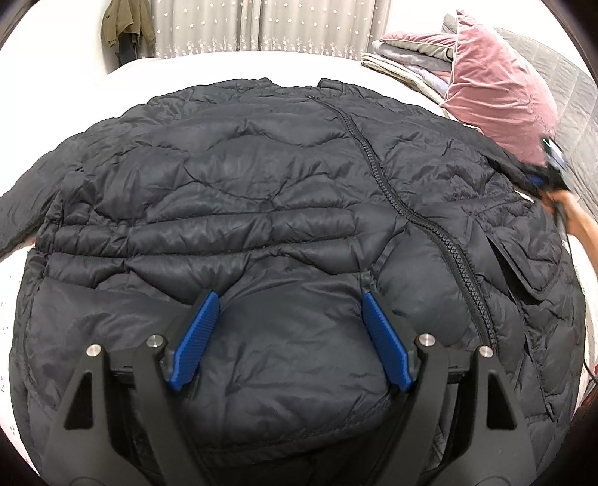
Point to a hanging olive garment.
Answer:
(126, 26)

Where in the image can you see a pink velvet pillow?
(497, 86)

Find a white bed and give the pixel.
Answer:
(224,65)

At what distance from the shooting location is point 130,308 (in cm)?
9.2

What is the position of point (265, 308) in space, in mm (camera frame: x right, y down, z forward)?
(-12, 30, 101)

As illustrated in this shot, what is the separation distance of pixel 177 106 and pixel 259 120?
0.124 metres

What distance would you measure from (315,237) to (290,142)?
9.8 centimetres

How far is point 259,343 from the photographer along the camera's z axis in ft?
0.285

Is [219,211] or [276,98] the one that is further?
[276,98]

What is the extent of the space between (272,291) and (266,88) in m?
0.307

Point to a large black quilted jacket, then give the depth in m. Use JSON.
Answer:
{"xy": [261, 194], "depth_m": 0.146}

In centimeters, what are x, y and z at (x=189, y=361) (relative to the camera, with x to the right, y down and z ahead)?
(-3.5, 4.1, 6.5)

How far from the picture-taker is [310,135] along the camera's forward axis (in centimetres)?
19.4

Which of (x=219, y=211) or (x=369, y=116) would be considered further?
(x=369, y=116)

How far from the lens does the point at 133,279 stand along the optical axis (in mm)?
107

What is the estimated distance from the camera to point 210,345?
8.5 cm

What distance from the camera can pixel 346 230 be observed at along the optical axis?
0.437 ft

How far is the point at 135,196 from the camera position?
0.417 ft

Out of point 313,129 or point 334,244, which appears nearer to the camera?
point 334,244

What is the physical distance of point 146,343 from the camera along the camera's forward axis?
0.061m

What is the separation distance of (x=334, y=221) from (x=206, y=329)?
90mm
